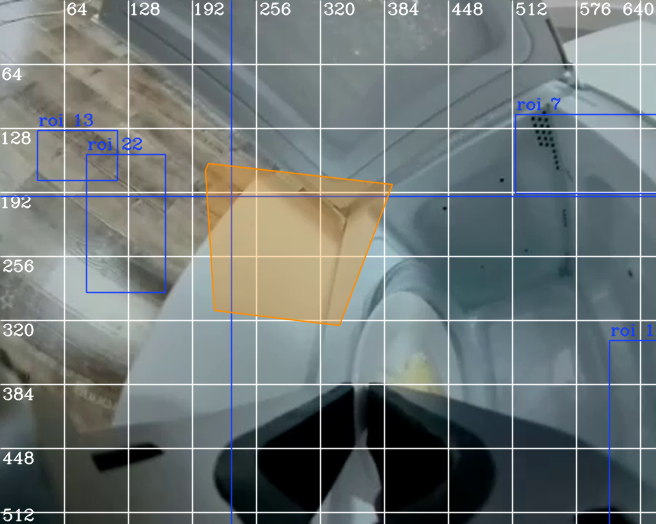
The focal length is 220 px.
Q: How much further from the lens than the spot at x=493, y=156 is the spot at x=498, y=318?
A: Just about 13.5 centimeters.
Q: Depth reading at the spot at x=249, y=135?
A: 18.0 centimeters or so.
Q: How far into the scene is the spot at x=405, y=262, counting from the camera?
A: Approximately 20.5 centimeters.
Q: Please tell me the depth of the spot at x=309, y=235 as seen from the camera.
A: 20.5 centimeters or so.
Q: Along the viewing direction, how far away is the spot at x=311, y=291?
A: It's 18.1 centimeters away.
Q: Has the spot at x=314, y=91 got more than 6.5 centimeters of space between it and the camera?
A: yes
